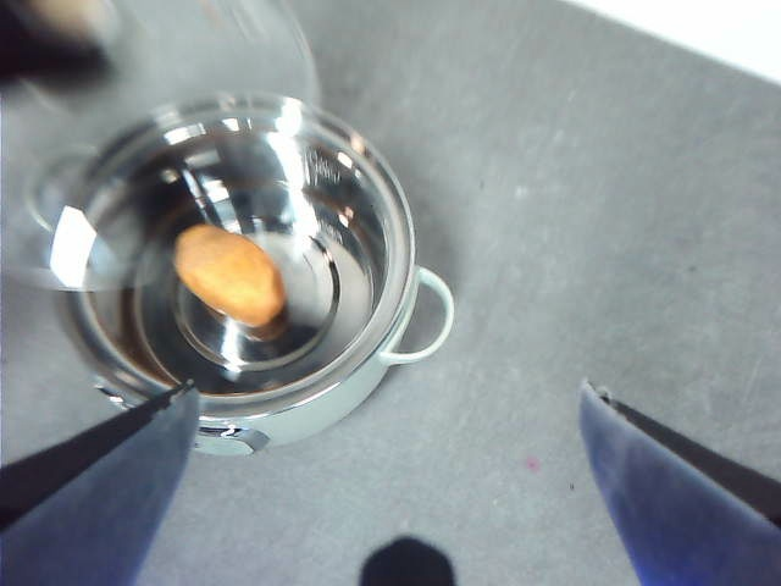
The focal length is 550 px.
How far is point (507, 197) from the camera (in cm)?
57.3
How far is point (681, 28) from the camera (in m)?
0.65
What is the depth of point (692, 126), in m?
0.63
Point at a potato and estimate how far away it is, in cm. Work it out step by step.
Position in the image: (227, 274)
Edges: (174, 245), (284, 300)
Span in the image = √((284 − 174)² + (300 − 245)²) = 123 px
Physical span ≈ 9.2 cm
Distance = focal length × physical span ÷ span in the image = 550 × 9.2 ÷ 123 = 41.1 cm
